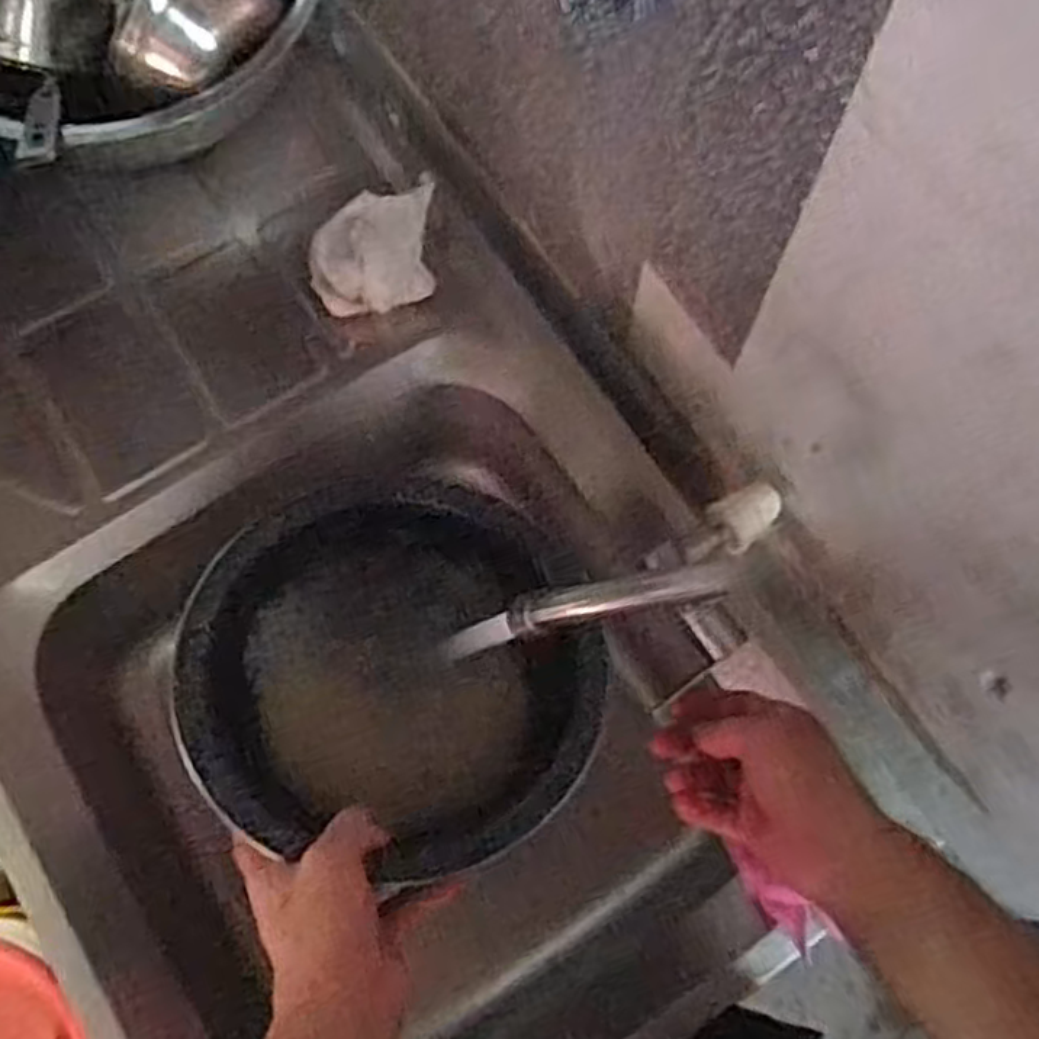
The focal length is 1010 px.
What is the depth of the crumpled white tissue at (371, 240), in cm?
77.1
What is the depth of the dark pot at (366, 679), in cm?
61.8
